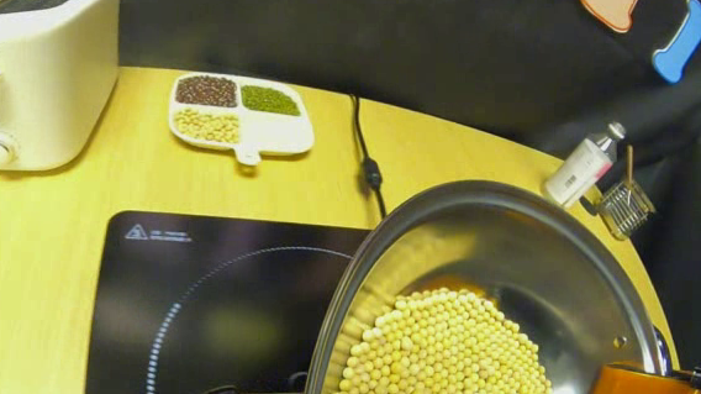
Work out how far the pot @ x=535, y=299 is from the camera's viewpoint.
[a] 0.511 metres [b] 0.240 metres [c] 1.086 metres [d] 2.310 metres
[b]

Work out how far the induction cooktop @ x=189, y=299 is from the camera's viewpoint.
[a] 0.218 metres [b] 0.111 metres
[a]

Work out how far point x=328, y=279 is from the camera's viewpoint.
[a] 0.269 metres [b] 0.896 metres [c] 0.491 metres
[a]

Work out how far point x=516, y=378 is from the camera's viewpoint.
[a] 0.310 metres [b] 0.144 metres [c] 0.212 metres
[c]

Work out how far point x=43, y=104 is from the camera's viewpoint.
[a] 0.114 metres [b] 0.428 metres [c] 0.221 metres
[c]

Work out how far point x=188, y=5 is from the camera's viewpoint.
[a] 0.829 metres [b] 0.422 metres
[b]

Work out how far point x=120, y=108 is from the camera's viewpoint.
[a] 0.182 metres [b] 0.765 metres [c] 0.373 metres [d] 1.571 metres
[c]

